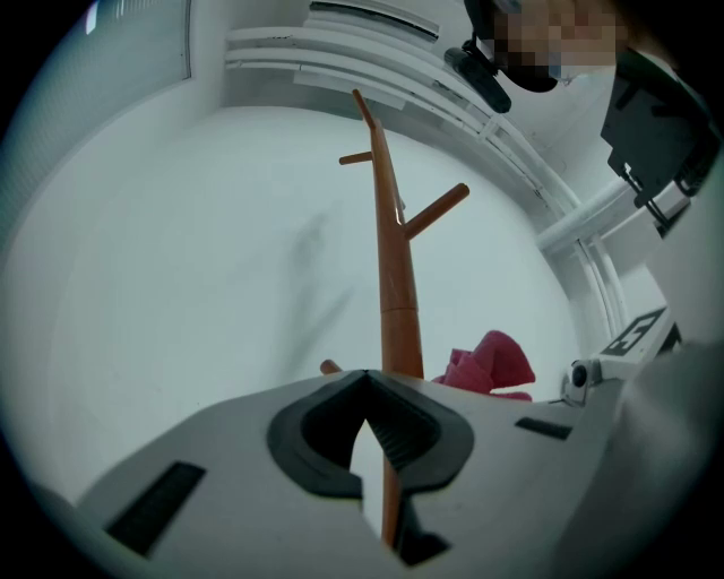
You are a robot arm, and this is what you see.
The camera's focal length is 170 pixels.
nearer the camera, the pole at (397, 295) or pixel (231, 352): pole at (397, 295)
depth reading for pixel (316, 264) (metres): 0.394
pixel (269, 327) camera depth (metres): 0.309
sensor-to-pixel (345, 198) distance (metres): 0.514
